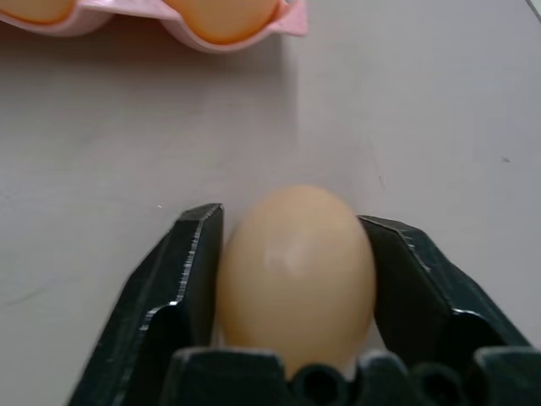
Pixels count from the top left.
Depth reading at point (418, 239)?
7.3 centimeters, roughly.
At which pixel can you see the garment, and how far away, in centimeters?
I don't see the garment anywhere in the frame.
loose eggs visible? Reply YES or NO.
YES
